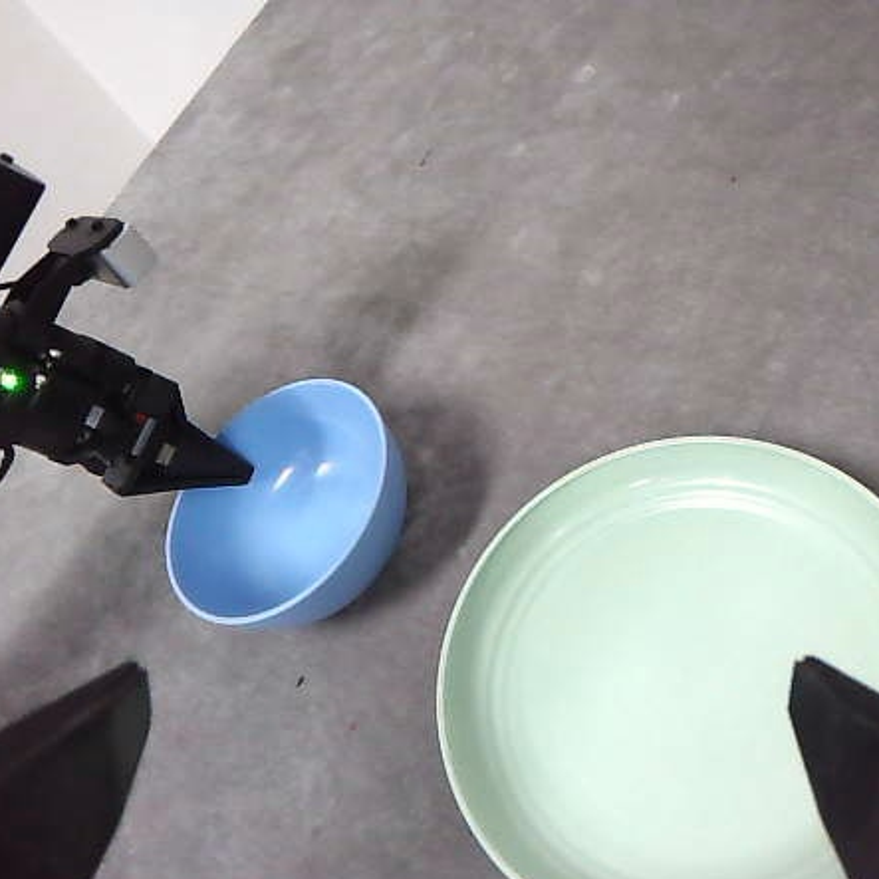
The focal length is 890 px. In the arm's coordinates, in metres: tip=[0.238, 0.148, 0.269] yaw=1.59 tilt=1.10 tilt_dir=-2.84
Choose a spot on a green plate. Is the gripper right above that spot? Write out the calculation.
Green plate: pixel (633, 624)
Spot straight below the gripper: below the image
Offset right in the image ≈ -0.045 m
Offset up in the image ≈ 0.129 m
Image right, in the arm's axes = (cos(yaw), sin(yaw)) = (cos(1.59), sin(1.59)) = (-0.019, 1.000)
Image up, in the arm's axes = (-sin(yaw), cos(yaw)) = (-1.000, -0.019)
Move = offset right · image right + offset up · image up = -0.045 · (-0.019, 1.000) + 0.129 · (-1.000, -0.019) = (-0.128, -0.047) m
Target = tip + move = (0.238, 0.148) + (-0.128, -0.047) = (0.110, 0.101) m
Length of the move = √((-0.128)² + (-0.047)²) = 0.136 m
Lined up (within 0.02 m)? 0.136 ≥ 0.02, so no
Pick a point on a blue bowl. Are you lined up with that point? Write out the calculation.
Blue bowl: pixel (276, 550)
Spot straight below the gripper: below the image
Offset right in the image ≈ -0.230 m
Offset up in the image ≈ 0.207 m
Image right, in the arm's axes = (cos(yaw), sin(yaw)) = (cos(1.59), sin(1.59)) = (-0.019, 1.000)
Image up, in the arm's axes = (-sin(yaw), cos(yaw)) = (-1.000, -0.019)
Move = offset right · image right + offset up · image up = -0.230 · (-0.019, 1.000) + 0.207 · (-1.000, -0.019) = (-0.203, -0.234) m
Target = tip + move = (0.238, 0.148) + (-0.203, -0.234) = (0.035, -0.086) m
Length of the move = √((-0.203)² + (-0.234)²) = 0.310 m
Lined up (within 0.02 m)? 0.310 ≥ 0.02, so no
